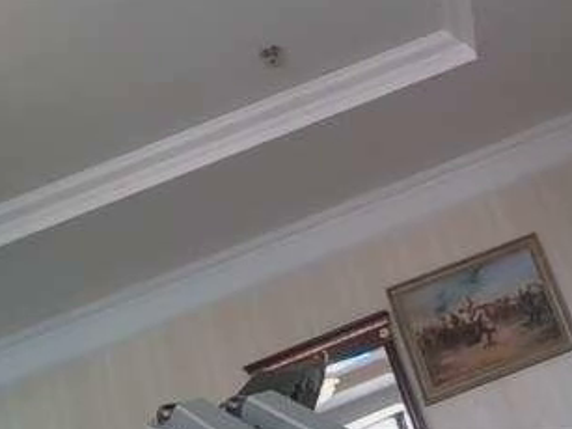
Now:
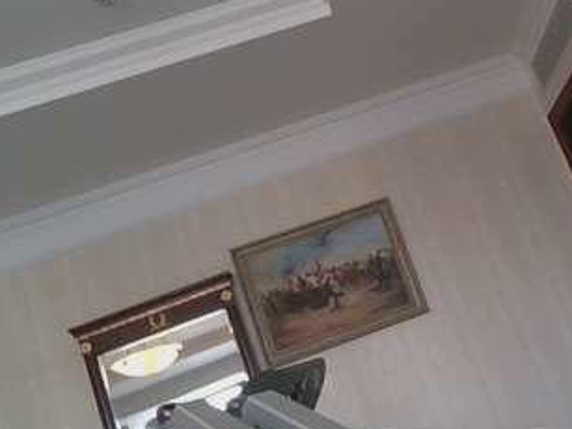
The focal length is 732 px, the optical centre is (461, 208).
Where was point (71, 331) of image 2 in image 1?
[246, 368]
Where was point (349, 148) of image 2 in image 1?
[495, 186]
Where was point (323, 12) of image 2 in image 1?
[469, 57]
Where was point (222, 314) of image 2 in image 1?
[381, 350]
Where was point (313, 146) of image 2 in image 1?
[461, 185]
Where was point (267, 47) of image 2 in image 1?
[417, 94]
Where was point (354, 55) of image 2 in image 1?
[499, 95]
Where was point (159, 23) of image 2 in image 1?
[319, 79]
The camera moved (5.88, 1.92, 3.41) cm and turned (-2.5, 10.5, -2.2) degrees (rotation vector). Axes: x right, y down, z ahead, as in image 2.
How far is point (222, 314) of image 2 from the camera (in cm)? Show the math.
Same point in image 1: (381, 350)
Lens distortion: small
Without the rotation = (381, 350) rotated by (2.5, -10.5, 2.2) degrees = (237, 316)
Parallax in x = 237 - 222 = 15 px
Pixels from centre = 237 - 461 = -224 px
Depth = (focal length * move right - pixels from centre * move ahead) / parallax = (732 * 5.88 - (-224) * 3.41) / 15 = (4304.16 - (-763.84)) / 15 = 5068 / 15 = 337.9 cm
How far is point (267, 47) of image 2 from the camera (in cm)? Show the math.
Same point in image 1: (417, 94)
Lens distortion: small
Without the rotation = (417, 94) rotated by (2.5, -10.5, 2.2) degrees = (284, 53)
Parallax in x = 284 - 267 = 17 px
Pixels from centre = 284 - 461 = -177 px
Depth = (focal length * move right - pixels from centre * move ahead) / parallax = (732 * 5.88 - (-177) * 3.41) / 17 = (4304.16 - (-603.57)) / 17 = 4907.73 / 17 = 288.7 cm
